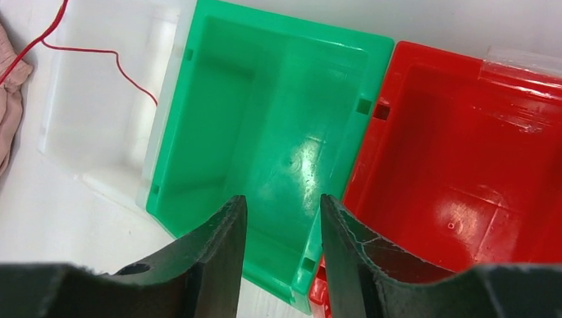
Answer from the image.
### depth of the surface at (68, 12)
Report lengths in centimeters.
26.2 centimeters

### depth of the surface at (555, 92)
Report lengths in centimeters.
14.5 centimeters

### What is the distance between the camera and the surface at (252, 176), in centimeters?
29.1 centimeters

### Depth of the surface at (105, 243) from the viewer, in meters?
0.368 meters

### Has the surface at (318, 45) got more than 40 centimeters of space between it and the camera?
No

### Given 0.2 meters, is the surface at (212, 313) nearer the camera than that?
Yes

